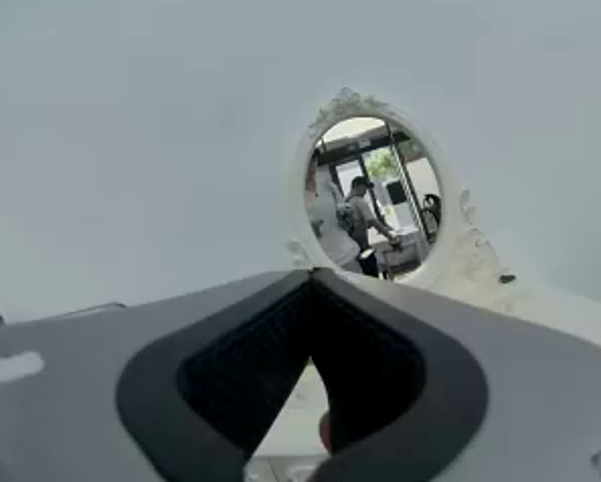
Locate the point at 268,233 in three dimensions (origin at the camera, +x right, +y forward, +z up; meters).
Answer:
(-0.110, 1.075, 0.022)

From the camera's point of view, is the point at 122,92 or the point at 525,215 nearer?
the point at 525,215

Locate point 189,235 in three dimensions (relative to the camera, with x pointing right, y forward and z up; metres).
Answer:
(-0.409, 1.137, 0.005)

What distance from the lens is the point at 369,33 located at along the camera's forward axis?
91.9 cm

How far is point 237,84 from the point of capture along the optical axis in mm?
1030

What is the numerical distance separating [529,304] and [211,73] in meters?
1.357

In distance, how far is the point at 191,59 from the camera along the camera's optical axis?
3.466 ft

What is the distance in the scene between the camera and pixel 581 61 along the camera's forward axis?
784 millimetres

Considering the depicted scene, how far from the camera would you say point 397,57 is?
91.2cm

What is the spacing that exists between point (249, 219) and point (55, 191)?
100.7 cm

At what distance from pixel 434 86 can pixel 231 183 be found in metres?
0.801

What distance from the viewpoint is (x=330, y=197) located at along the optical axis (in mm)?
1045

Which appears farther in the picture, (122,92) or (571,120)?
(122,92)

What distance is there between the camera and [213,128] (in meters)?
1.070

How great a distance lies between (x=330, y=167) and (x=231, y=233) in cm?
42.0

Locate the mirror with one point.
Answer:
(371,193)

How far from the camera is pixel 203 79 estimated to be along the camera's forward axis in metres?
1.056

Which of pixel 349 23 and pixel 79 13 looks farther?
pixel 79 13
